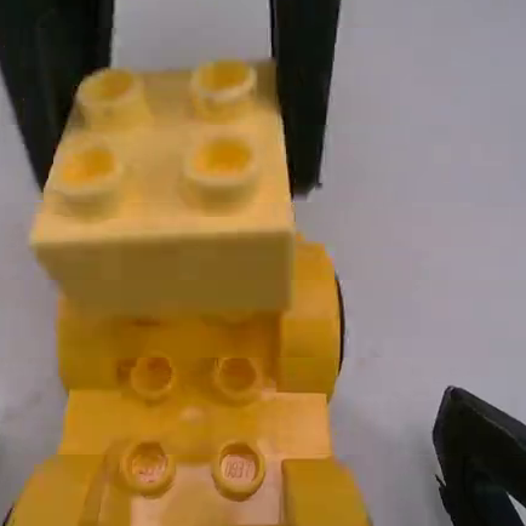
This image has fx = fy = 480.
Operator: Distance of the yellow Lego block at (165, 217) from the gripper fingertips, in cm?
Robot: Around 6 cm.
